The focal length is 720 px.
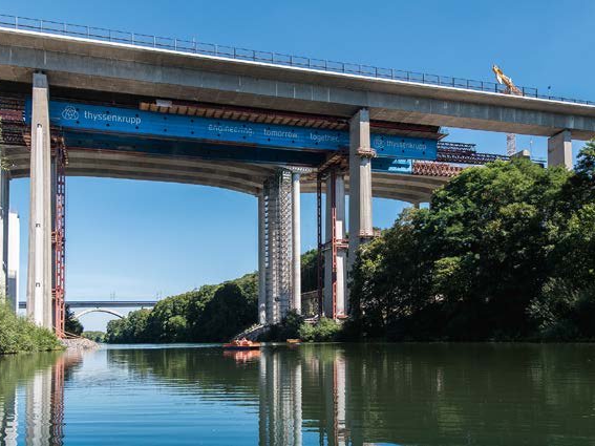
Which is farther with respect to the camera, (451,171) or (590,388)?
(451,171)

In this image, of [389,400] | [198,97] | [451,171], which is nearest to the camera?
[389,400]

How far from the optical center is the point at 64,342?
1945 inches

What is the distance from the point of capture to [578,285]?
1417 inches

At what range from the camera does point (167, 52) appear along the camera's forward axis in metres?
47.9

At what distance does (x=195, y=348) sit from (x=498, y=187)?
23.7m

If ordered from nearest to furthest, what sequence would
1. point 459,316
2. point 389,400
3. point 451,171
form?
point 389,400 → point 459,316 → point 451,171

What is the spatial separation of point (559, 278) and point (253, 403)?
2820 cm

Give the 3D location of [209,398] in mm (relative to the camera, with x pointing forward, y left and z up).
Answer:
(12435, 1530, -3041)

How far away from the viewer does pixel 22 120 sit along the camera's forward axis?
163 feet

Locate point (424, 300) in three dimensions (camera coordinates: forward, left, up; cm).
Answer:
(4926, -868, -531)

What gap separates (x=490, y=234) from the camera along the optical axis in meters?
41.2

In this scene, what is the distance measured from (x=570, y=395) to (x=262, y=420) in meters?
5.05

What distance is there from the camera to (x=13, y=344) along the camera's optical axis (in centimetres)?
3565

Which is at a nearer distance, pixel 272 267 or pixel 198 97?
pixel 198 97

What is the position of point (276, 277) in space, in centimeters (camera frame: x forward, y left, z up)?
(7166, 210, -545)

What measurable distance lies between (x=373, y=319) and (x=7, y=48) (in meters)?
30.9

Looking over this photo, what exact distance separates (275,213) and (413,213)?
23174mm

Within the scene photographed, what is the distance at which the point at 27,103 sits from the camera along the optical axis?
160 feet

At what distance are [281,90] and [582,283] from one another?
2616cm

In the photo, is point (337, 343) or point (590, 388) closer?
point (590, 388)

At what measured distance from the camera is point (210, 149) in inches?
2309

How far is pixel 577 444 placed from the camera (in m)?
7.22
